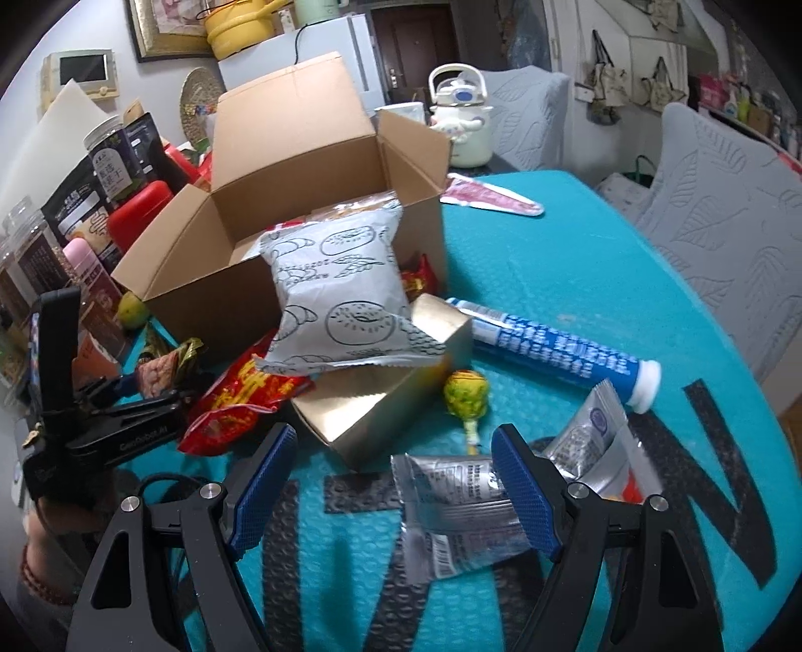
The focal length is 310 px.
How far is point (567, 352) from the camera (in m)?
0.155
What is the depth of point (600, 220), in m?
0.268
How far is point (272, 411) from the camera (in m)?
0.150
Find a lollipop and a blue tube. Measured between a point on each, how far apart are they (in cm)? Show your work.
Lollipop: pixel (466, 388), depth ≈ 15.7 cm
Blue tube: pixel (577, 360), depth ≈ 15.2 cm
Gap in the image plane ≈ 6.7 cm
Depth gap = 15.7 − 15.2 = 0.5 cm
Distance = √(gap in the image plane² + depth gap²) = √(6.7² + 0.5²) = 6.7 cm
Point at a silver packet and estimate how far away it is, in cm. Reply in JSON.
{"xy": [460, 523], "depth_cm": 12.3}
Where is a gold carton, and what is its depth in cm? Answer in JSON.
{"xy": [357, 408], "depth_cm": 13.7}
